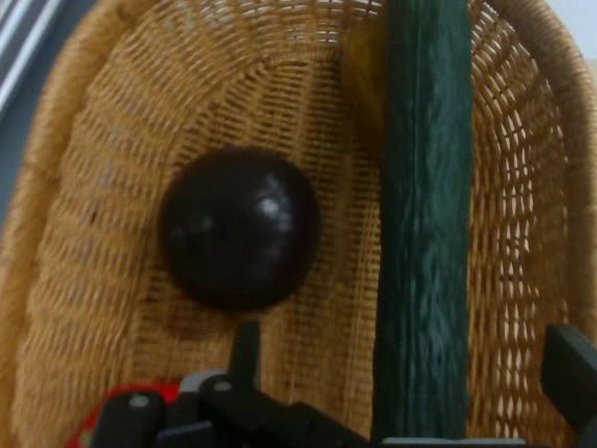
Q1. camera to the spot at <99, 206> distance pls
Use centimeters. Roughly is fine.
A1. 34 centimeters.

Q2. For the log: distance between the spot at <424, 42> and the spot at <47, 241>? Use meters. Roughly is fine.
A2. 0.20 meters.

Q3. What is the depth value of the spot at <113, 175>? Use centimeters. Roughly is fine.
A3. 34 centimeters.

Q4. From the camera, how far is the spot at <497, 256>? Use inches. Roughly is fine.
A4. 13 inches.

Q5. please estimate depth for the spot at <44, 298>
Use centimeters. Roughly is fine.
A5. 30 centimeters.

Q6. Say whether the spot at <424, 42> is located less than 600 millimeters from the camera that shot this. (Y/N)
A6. Y.

